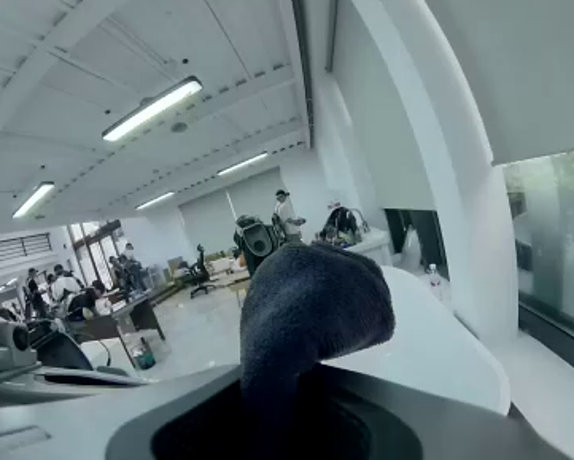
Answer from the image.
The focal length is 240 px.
Between pixel (226, 26) and pixel (164, 370), the lens is nearest to pixel (226, 26).
Pixel (342, 80) lies at roughly 215 cm from the camera.
The camera's distance to pixel (115, 102) comes out to 206 cm.
Relative to the camera, pixel (347, 140) sits at a depth of 249 cm.
